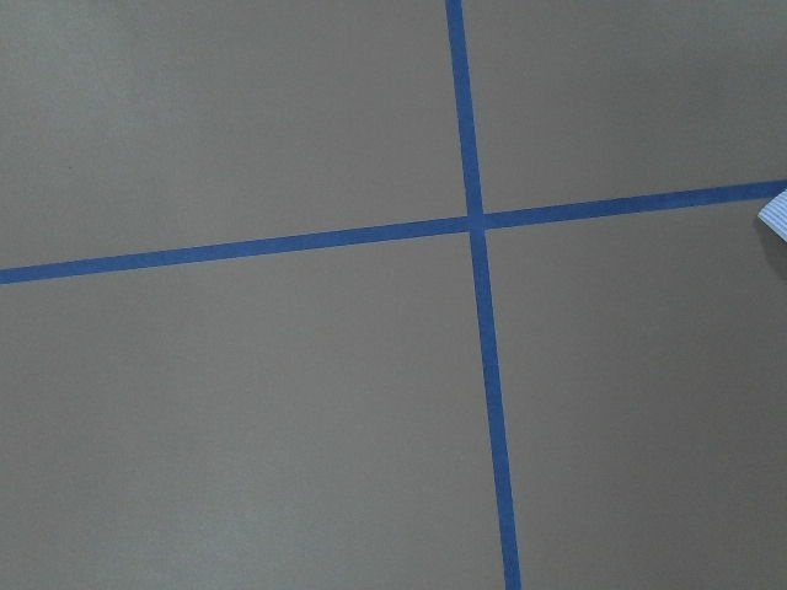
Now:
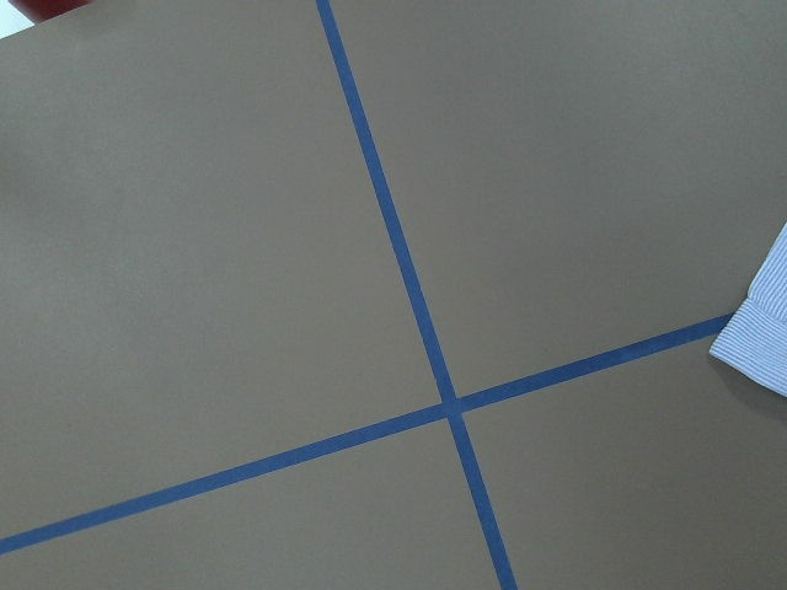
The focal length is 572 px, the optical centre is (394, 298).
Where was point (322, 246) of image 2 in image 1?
[371, 20]
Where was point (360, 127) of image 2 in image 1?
out of view
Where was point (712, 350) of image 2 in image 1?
[761, 213]
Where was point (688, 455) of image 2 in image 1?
[703, 313]
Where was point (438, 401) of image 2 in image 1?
[463, 213]
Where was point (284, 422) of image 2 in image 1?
[299, 205]
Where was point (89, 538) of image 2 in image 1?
[82, 285]
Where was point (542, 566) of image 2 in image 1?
[532, 390]
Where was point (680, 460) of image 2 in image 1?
[695, 316]
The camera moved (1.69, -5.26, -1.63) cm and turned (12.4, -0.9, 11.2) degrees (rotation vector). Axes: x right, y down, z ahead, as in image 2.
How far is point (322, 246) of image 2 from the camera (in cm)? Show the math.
Match in image 1: (371, 20)
Lens distortion: small
Corrected for the turn = (371, 20) rotated by (-12.4, 0.9, -11.2) degrees = (343, 168)
Shift in y = 168 - 246 = -78 px
Pixels from centre = 168 - 298 = -130 px
Depth = (focal length * move down - pixels from centre * move ahead) / shift = (572 * (-5.26) - (-130) * (-1.63)) / (-78) = (-3008.72 - 211.9) / (-78) = -3220.62 / (-78) = 41.3 cm
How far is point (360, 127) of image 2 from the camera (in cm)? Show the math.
Match in image 1: out of view, so can't triangulate
Depth by eye ≈ 42.0 cm
